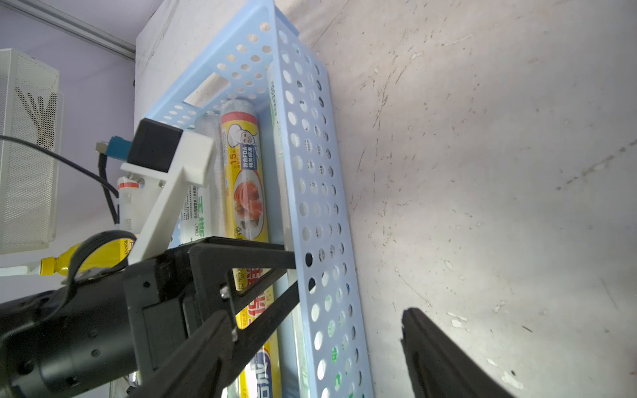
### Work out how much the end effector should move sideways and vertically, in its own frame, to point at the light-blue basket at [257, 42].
left: 5.0 centimetres, then up: 11.1 centimetres

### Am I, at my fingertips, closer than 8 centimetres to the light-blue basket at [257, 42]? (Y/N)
N

